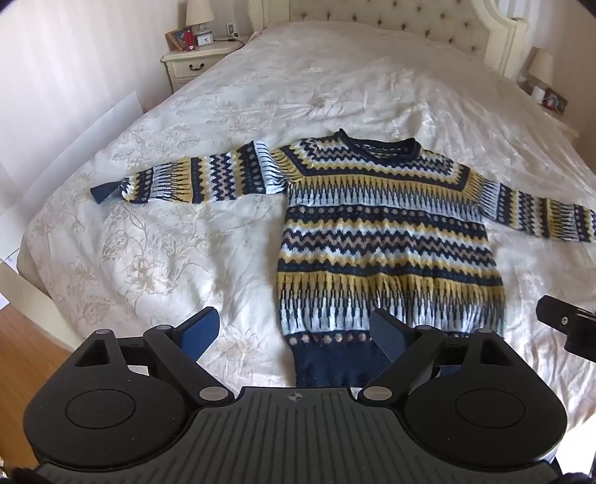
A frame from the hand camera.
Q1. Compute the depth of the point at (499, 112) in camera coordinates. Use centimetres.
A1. Roughly 79.2cm

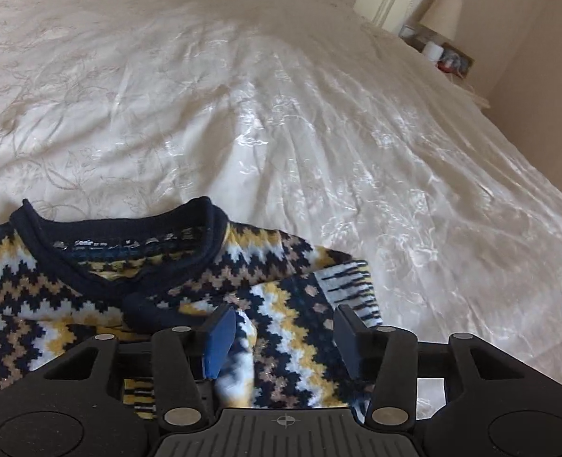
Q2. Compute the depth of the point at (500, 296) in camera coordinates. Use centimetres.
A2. Roughly 36.0cm

